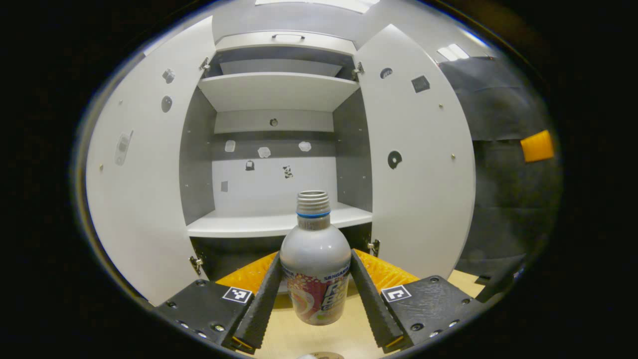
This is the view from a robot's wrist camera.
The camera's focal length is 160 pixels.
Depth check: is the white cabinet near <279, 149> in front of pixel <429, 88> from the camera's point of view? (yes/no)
no
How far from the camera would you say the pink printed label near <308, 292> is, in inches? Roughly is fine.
4 inches
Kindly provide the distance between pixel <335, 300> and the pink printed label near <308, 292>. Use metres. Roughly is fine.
0.03 metres
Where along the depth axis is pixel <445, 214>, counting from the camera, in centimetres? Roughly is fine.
19 centimetres
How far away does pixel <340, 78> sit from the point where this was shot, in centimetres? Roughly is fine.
49 centimetres
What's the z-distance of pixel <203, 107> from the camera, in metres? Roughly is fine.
0.34 metres
